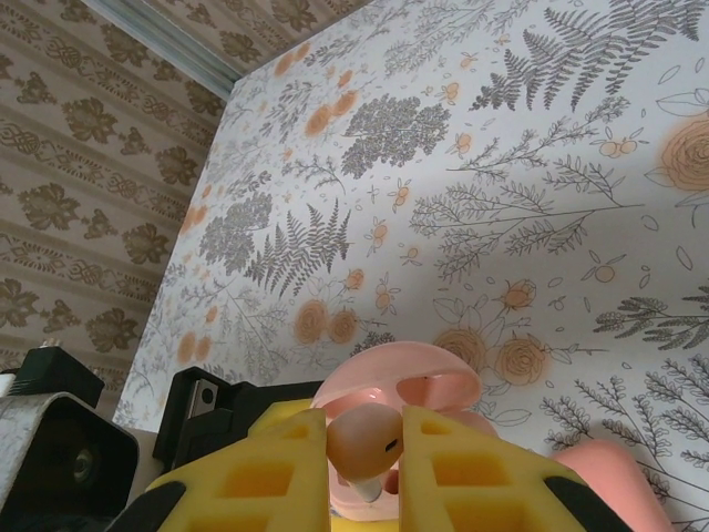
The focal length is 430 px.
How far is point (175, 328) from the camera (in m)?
0.55
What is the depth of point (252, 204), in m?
0.53
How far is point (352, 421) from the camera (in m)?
0.09
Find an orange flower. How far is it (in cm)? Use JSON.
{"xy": [311, 320], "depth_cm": 37.5}
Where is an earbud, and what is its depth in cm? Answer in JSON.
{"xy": [366, 437], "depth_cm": 8.3}
